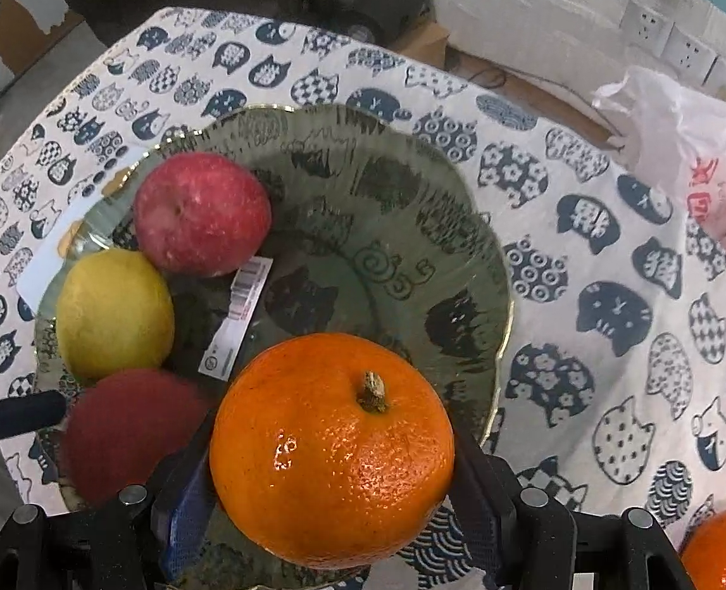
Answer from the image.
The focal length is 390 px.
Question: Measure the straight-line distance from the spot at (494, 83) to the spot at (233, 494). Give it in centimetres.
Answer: 89.4 cm.

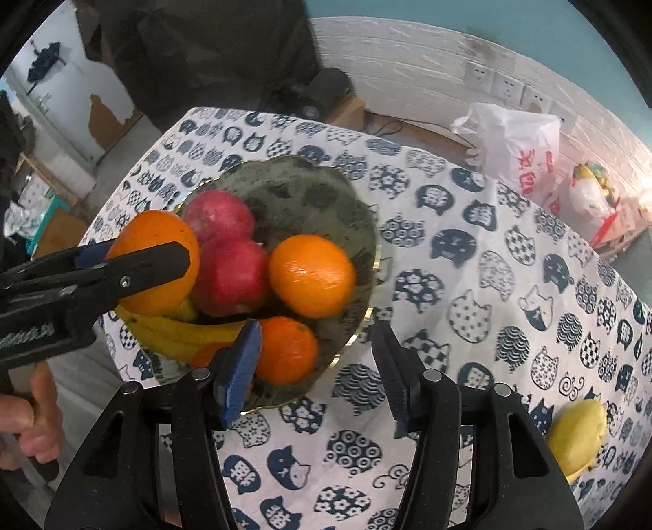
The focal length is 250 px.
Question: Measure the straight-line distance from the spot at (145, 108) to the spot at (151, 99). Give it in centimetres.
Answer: 9.9 cm.

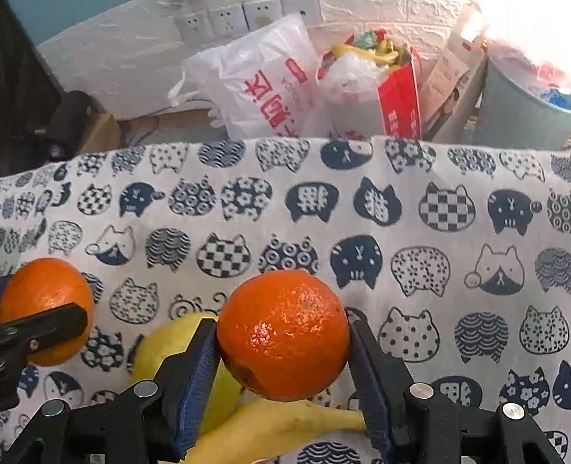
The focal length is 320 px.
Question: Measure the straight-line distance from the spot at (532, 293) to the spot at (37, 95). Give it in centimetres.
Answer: 119.2 cm.

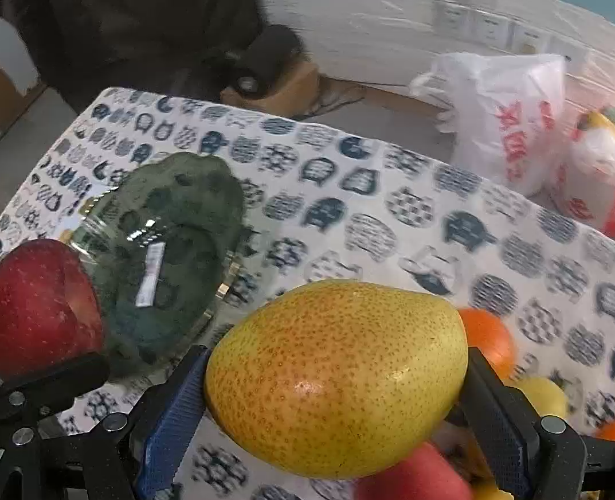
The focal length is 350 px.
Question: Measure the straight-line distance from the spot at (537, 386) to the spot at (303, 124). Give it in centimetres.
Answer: 33.5 cm.

